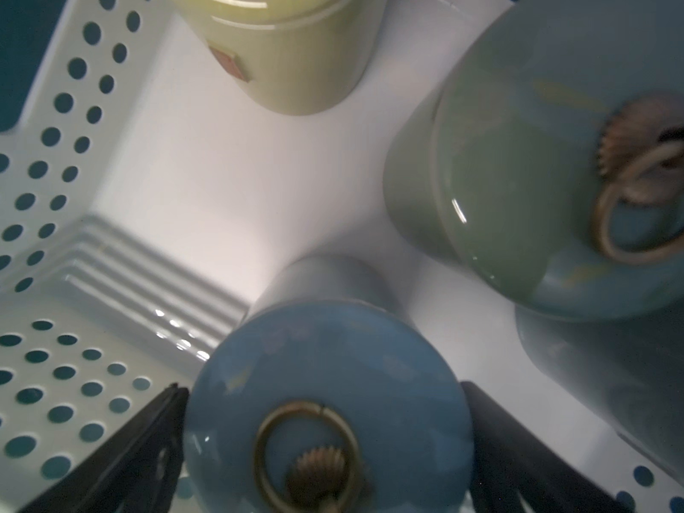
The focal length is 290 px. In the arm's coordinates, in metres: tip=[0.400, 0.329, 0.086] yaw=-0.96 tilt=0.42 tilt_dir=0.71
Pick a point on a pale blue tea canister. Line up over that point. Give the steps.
Pale blue tea canister: at (329, 417)
Spot straight below the gripper: (329, 411)
Error right in the picture: about 0.000 m
Error up in the picture: about 0.016 m, ignoring height (the point only appears below the landing spot because of the viewpoint)
Picture right, in the arm's axes = (cos(yaw), sin(yaw)) = (cos(-0.96), sin(-0.96)) = (0.574, -0.819)
Picture up, in the arm's axes = (-sin(yaw), cos(yaw)) = (0.819, 0.574)
Move = error right * picture right + error up * picture up = 0.000 * (0.574, -0.819) + 0.016 * (0.819, 0.574) = (0.013, 0.009) m
Target = tip + move = (0.400, 0.329) + (0.013, 0.009) = (0.413, 0.338) m
Length of the move = sqrt(0.013^2 + 0.009^2) = 0.016 m
Lined up to begin with (within 0.02 m)? 0.016 < 0.02, so yes
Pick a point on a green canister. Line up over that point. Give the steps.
Green canister: at (293, 48)
Spot straight below the gripper: (329, 411)
Error right in the picture: about -0.012 m
Error up in the picture: about 0.105 m
Picture right, in the arm's axes = (cos(yaw), sin(yaw)) = (cos(-0.96), sin(-0.96)) = (0.574, -0.819)
Picture up, in the arm's axes = (-sin(yaw), cos(yaw)) = (0.819, 0.574)
Move = error right * picture right + error up * picture up = -0.012 * (0.574, -0.819) + 0.105 * (0.819, 0.574) = (0.079, 0.070) m
Target = tip + move = (0.400, 0.329) + (0.079, 0.070) = (0.479, 0.399) m
Length of the move = sqrt(0.079^2 + 0.070^2) = 0.106 m
Lined up to begin with (within 0.02 m)? 0.106 >= 0.02, so no
